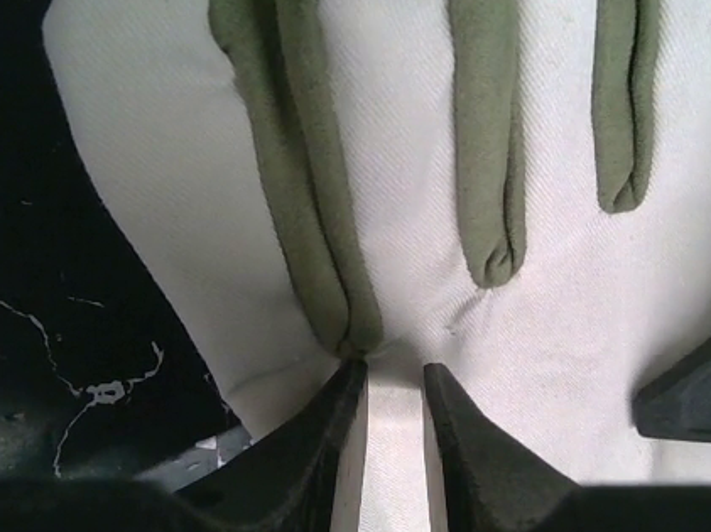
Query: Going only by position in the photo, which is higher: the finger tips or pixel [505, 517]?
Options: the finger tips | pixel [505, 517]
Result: the finger tips
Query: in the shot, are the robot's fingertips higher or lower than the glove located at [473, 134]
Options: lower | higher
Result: lower
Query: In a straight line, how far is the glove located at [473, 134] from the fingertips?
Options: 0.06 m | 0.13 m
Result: 0.06 m
